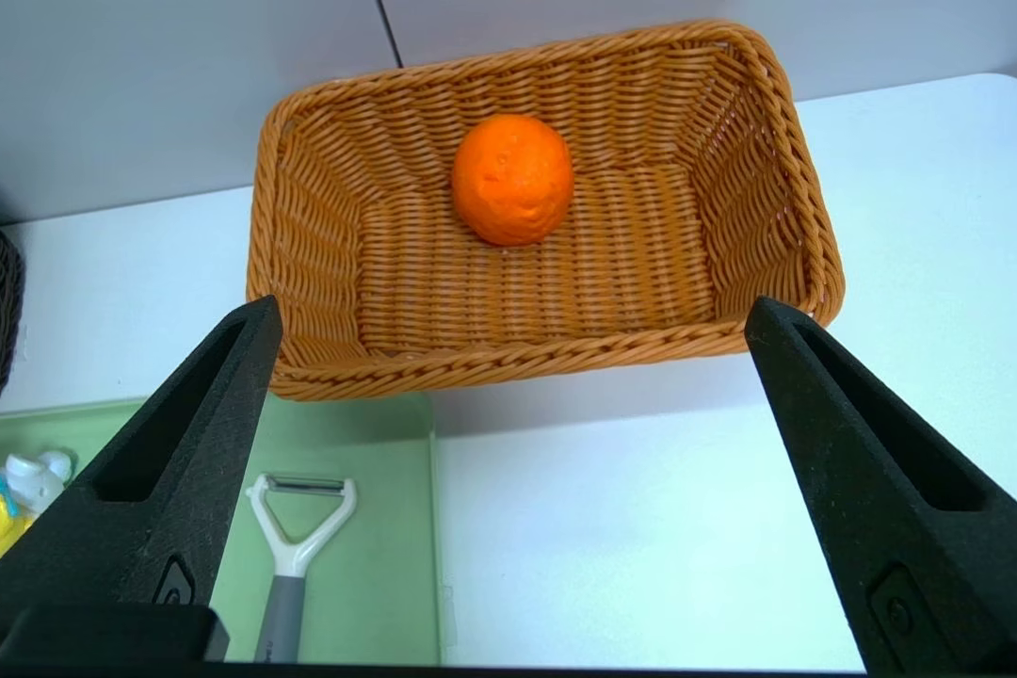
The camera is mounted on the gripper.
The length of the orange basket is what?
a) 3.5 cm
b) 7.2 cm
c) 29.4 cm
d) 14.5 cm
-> c
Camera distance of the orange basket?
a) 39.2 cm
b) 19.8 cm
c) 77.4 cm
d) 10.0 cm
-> a
